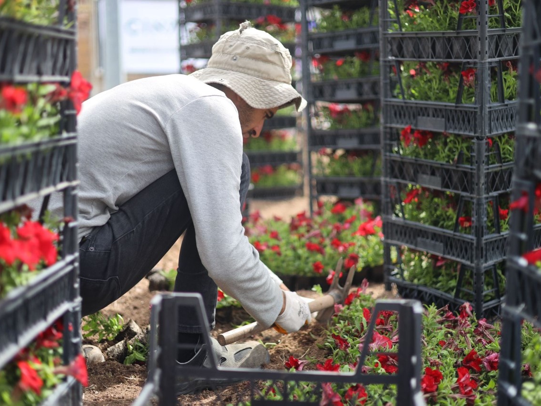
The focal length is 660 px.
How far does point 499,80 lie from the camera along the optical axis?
276 centimetres

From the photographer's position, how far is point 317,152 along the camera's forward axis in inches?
208

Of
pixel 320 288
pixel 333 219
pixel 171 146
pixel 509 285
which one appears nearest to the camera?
pixel 509 285

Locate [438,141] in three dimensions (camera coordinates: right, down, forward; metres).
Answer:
(0.78, -0.29, 3.06)

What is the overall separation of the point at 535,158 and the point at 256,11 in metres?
4.71

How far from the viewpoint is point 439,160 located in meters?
3.04

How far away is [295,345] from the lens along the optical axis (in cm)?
282

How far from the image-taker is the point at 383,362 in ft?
7.38

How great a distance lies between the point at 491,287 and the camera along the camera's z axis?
3004 mm

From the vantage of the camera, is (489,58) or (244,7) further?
(244,7)

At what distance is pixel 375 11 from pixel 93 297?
3234mm

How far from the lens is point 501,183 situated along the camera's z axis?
2902 millimetres

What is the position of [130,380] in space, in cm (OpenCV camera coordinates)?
(-52, 66, 247)

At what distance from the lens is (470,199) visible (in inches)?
114

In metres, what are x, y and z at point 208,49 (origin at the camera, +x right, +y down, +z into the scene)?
(-0.52, -1.29, 5.57)

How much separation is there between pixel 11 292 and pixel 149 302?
7.08 ft

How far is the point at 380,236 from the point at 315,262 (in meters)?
0.41

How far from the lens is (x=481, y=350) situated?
2.38 meters

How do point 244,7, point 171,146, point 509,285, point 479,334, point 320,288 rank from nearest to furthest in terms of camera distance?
point 509,285 → point 171,146 → point 479,334 → point 320,288 → point 244,7

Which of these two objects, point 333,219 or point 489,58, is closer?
point 489,58

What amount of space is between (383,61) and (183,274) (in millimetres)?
1661

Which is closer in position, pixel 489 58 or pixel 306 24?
pixel 489 58

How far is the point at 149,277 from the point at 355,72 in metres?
2.25
